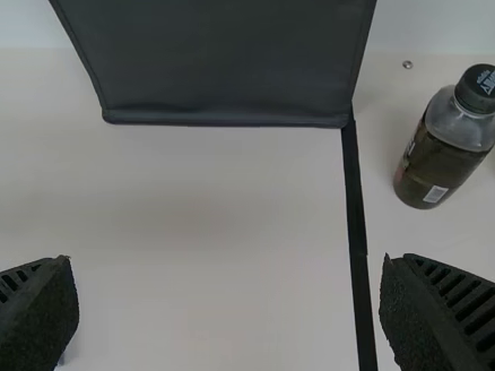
1. Of the two sideways gaps around the bottle at pixel x=459, y=127, is the gap to the left border the larger one?
[1] no
[2] yes
2
2. Should the operator aim the camera further right or left to frame the bottle at pixel x=459, y=127 in the middle?
[1] right
[2] left
1
